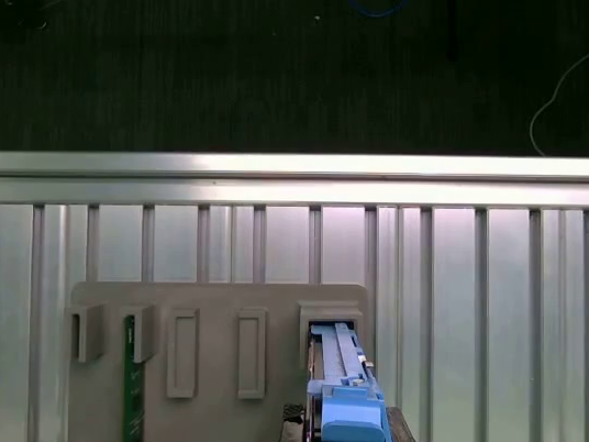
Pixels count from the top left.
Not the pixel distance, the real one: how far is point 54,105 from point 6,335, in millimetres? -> 970
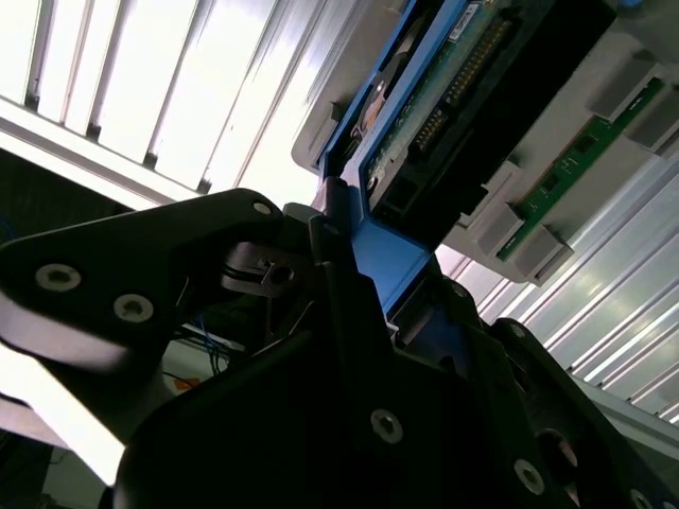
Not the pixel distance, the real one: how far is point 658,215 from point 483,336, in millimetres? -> 289
